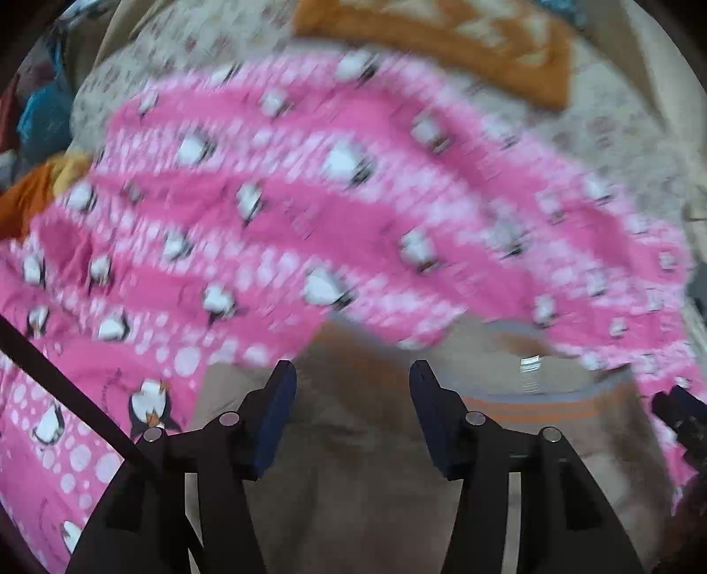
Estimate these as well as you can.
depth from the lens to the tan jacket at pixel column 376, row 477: 12.6 centimeters
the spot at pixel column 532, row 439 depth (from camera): 6.3 centimeters
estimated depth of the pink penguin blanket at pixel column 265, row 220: 26.0 centimeters
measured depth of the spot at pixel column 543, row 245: 25.9 centimeters
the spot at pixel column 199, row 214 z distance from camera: 26.4 centimeters
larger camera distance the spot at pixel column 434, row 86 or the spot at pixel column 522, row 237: the spot at pixel column 522, row 237
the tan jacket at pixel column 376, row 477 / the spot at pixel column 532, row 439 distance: 9.5 centimeters
